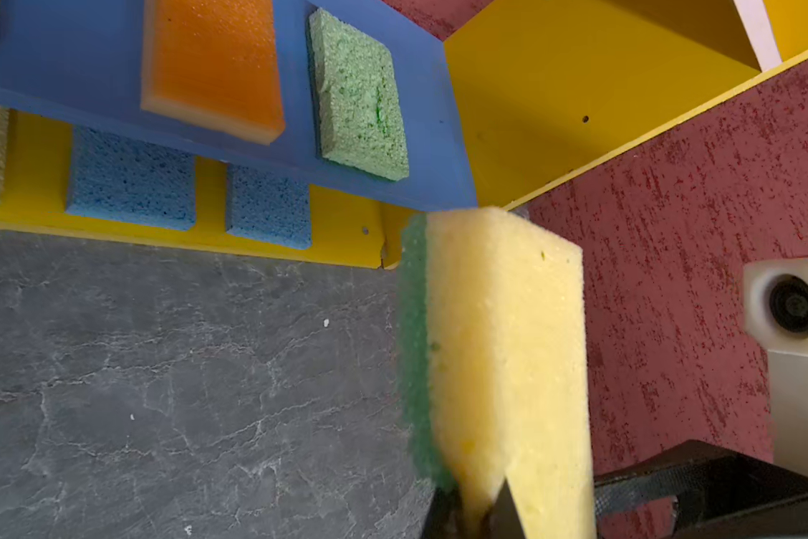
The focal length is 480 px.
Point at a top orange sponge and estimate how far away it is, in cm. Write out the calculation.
Location: (211, 77)
Endpoints: (144, 28), (273, 30)
Size in the image = sqrt((273 - 144)^2 + (30 - 28)^2) = 129 px
Real size ≈ 7.3 cm
Distance = focal length * real size / size in the image = 480 * 7.3 / 129 = 27.2 cm
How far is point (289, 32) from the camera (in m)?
0.353
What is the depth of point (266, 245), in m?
0.433
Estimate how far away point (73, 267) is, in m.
0.325
